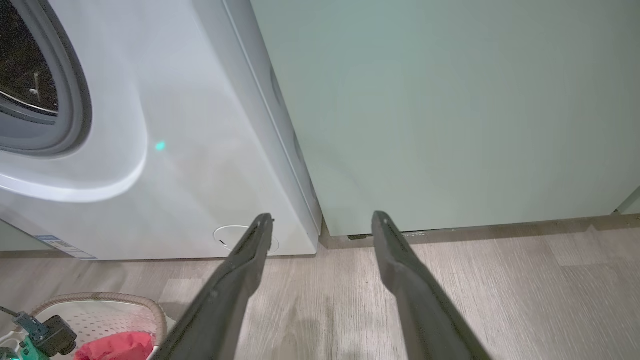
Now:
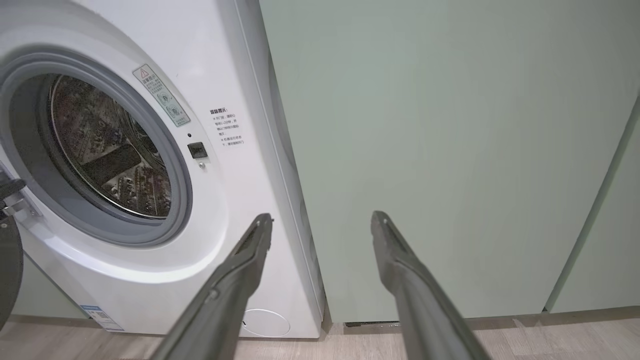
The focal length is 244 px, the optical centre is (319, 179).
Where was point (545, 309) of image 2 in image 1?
[616, 210]
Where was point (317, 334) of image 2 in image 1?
[314, 250]
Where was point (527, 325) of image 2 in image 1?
[577, 230]
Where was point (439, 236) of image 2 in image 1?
[514, 94]
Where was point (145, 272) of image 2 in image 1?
[76, 191]
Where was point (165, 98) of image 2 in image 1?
out of view
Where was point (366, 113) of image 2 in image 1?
out of view
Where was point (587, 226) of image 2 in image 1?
out of view
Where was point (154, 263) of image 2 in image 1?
[79, 178]
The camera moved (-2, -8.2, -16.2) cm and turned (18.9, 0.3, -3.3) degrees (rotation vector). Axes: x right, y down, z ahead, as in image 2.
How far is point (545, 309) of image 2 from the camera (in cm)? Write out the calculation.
Match in image 1: (616, 210)
Lens distortion: too large to triangulate
Depth ≈ 44.9 cm
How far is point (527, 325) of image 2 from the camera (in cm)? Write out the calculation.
Match in image 1: (577, 230)
Lens distortion: too large to triangulate
Depth ≈ 51.7 cm
